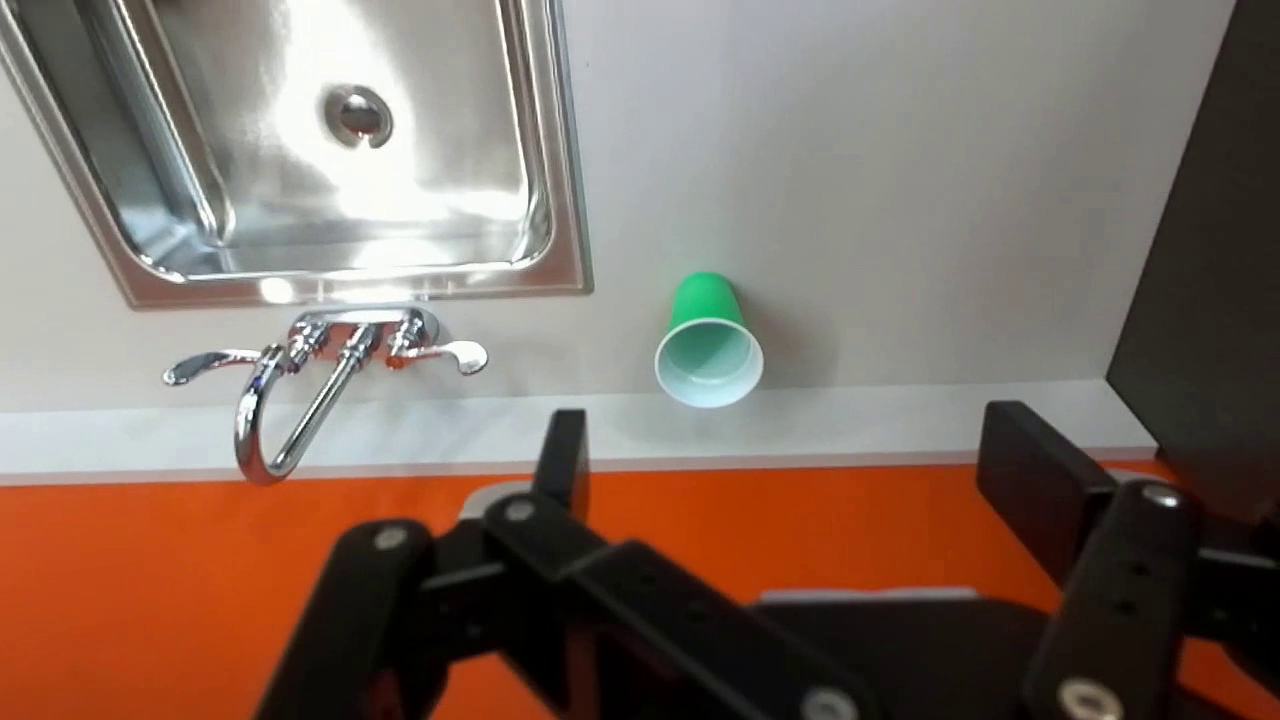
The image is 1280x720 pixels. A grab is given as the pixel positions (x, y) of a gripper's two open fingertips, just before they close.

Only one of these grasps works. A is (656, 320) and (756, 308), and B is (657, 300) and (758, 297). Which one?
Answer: A

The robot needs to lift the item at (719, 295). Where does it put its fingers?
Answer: [[659, 324], [754, 311]]

